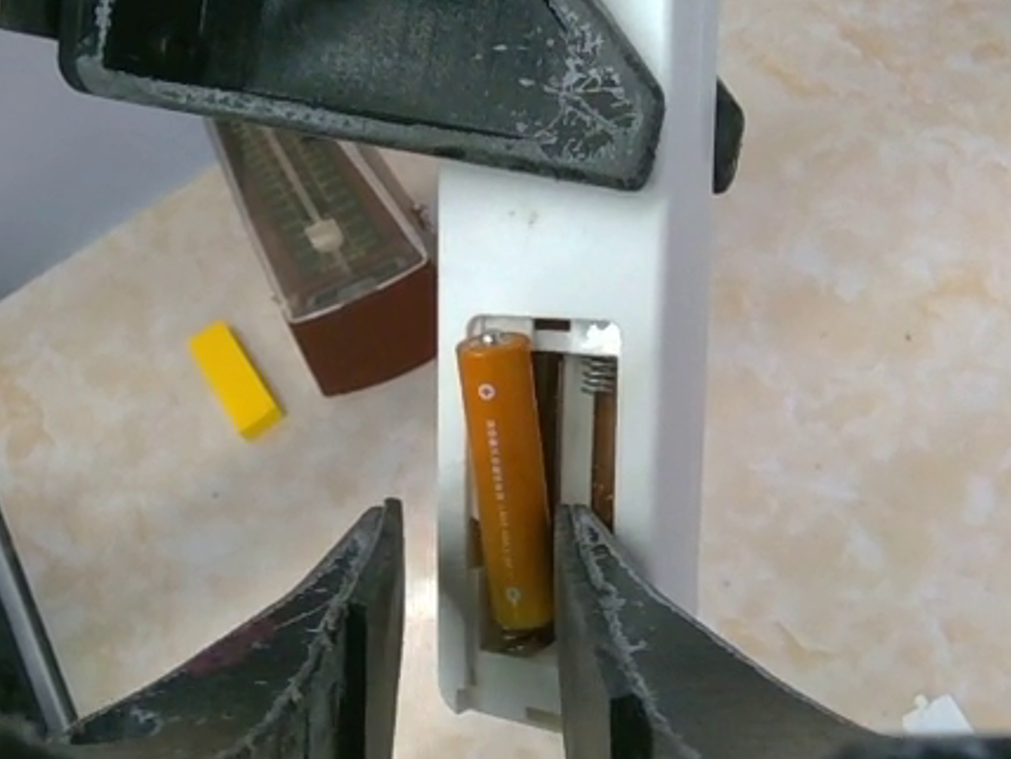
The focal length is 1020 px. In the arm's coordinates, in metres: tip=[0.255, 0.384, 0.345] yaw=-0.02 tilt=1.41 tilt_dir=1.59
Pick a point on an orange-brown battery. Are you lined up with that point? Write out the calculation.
Orange-brown battery: at (496, 354)
Spot straight below the gripper: (480, 524)
Gap right in the picture ~ 0.007 m
Gap up in the picture ~ 0.015 m
Picture right, in the arm's axes = (cos(yaw), sin(yaw)) = (cos(-0.02), sin(-0.02)) = (1.000, -0.020)
Picture up, in the arm's axes = (-sin(yaw), cos(yaw)) = (0.020, 1.000)
Move = gap right * picture right + gap up * picture up = 0.007 * (1.000, -0.020) + 0.015 * (0.020, 1.000) = (0.007, 0.015) m
Target = tip + move = (0.255, 0.384) + (0.007, 0.015) = (0.262, 0.399) m
Length of the move = sqrt(0.007**2 + 0.015**2) = 0.017 m
Lined up (within 0.02 m)? 0.017 < 0.02, so yes
